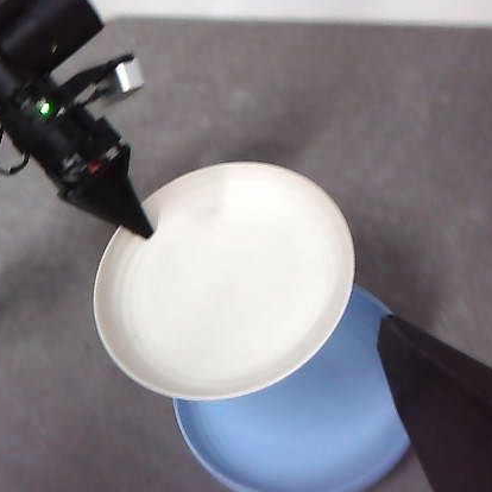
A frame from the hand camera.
> What's the distance between the gripper's fingertips and the white plate seen at <215, 307>?
11.6 inches
> How far are the pincers' tips from the blue plate seen at <321, 431>?
13.8 inches
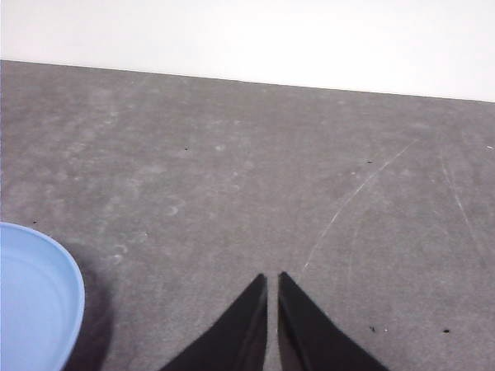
> What's the distance between the gripper's fingertips and the blue plate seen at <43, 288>?
7.9 inches
> How far are the pincers' tips from the thin pale scratch seen at <376, 172>?
13.7 inches
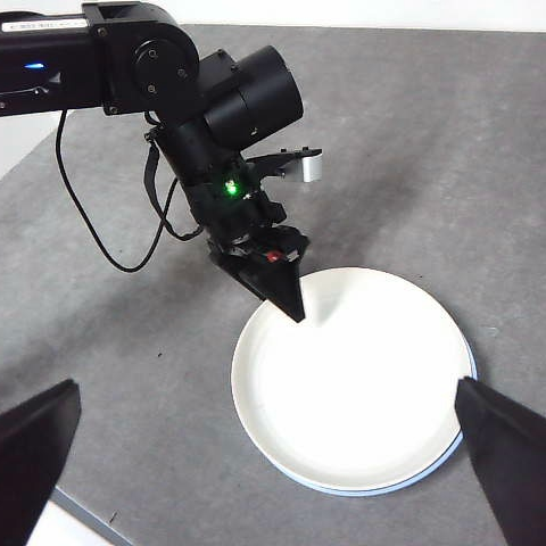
> What's the distance between the gripper's fingertips and the white plate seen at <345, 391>?
13.7 inches
